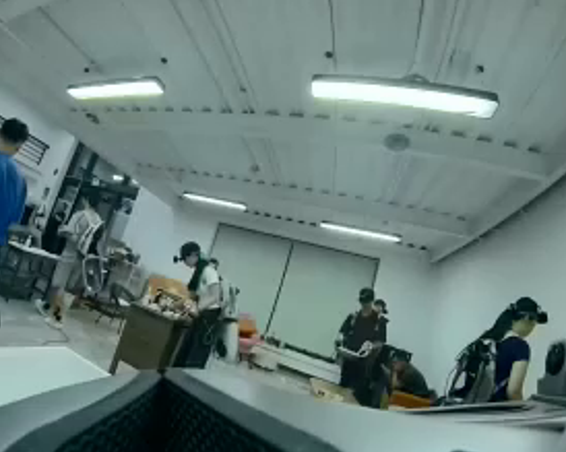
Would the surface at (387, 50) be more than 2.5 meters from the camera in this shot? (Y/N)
N
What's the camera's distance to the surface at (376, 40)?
1.92 meters
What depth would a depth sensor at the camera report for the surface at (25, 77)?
2.63 meters
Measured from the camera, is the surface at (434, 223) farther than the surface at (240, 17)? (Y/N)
Y
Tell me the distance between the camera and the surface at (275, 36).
2.01 meters
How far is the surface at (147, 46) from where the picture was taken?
2.18 meters
